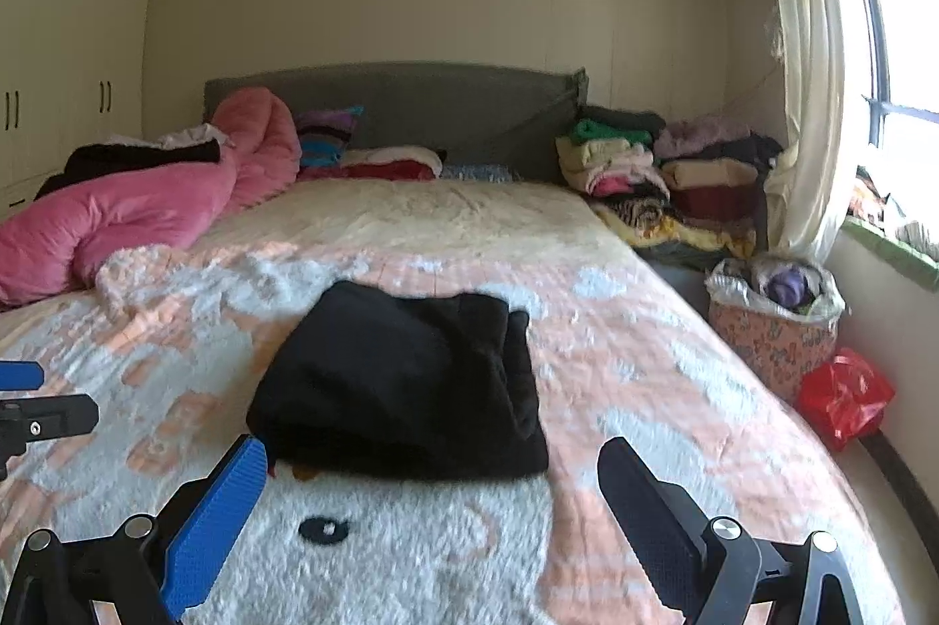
### In this image, is the garment at (389,387) narrower than 7 cm?
A: No B: Yes
A: No

### How far is it from the garment at (389,387) over to the bedspread at (460,601)?
A: 7.2 cm B: 3.7 cm C: 13.8 cm D: 1.9 cm
C: 13.8 cm

